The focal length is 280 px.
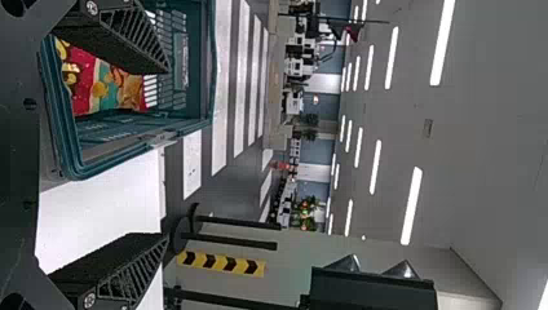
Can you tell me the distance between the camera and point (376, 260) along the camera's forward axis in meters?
2.670

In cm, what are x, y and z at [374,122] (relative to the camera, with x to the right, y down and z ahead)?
(249.3, -79.2, 698.3)

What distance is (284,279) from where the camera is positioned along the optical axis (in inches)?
94.64

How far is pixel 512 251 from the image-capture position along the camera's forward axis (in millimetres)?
2129

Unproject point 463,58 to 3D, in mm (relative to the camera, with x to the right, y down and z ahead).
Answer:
(2117, -1066, 3109)

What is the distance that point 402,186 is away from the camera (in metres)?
4.594

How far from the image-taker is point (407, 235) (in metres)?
4.107

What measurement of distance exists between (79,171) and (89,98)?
18.8cm

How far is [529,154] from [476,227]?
861mm

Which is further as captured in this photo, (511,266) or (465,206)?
(465,206)

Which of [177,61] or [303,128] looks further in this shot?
[303,128]

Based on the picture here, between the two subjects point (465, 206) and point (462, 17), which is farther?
point (462, 17)

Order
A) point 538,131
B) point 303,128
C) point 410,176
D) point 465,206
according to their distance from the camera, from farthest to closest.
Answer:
point 303,128 > point 410,176 > point 465,206 > point 538,131

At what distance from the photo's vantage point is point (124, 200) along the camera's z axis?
507mm

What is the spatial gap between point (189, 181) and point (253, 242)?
2.714 feet

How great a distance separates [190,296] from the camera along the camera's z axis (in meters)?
1.660

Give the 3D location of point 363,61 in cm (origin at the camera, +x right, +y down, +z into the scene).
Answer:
(285.5, -295.0, 890.3)

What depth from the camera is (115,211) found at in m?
0.484

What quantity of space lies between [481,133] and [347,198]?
276.55 inches

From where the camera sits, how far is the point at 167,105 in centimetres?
46.6

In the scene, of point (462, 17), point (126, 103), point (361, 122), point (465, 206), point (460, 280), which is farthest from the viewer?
point (361, 122)

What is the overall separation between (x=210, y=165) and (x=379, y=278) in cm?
209.4

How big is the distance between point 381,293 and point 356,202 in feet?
21.802
